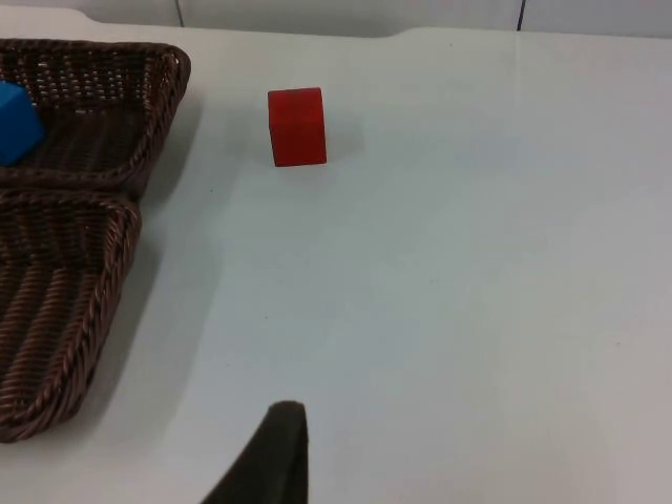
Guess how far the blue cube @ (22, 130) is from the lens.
0.570 meters or so.
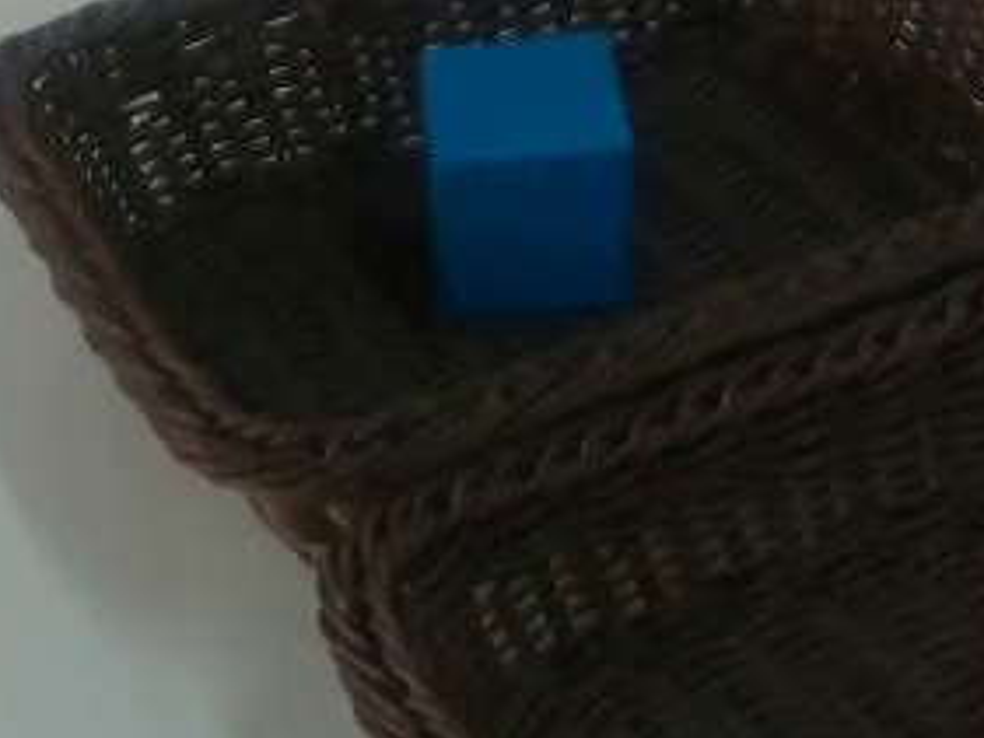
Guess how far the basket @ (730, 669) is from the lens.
0.491 meters or so.
